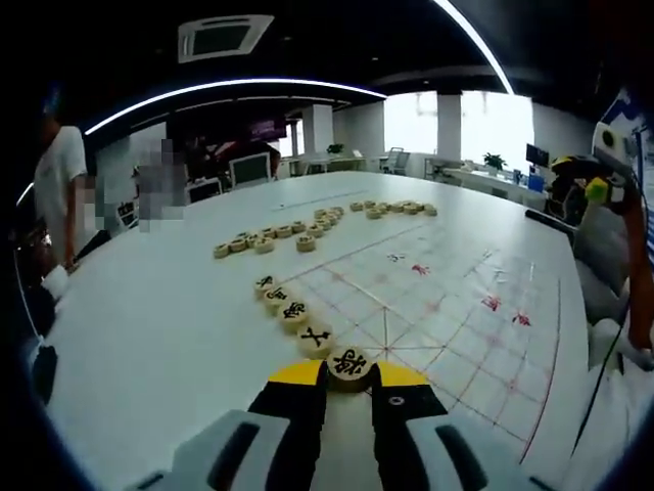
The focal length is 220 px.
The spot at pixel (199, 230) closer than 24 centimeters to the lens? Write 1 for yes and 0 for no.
0
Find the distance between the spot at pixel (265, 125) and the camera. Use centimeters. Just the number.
256.5
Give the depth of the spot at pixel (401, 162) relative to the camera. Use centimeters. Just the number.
383.5
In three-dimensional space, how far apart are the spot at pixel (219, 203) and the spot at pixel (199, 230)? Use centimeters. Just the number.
31.6
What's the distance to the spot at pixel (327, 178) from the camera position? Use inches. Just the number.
36.7
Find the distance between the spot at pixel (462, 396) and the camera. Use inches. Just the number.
3.8
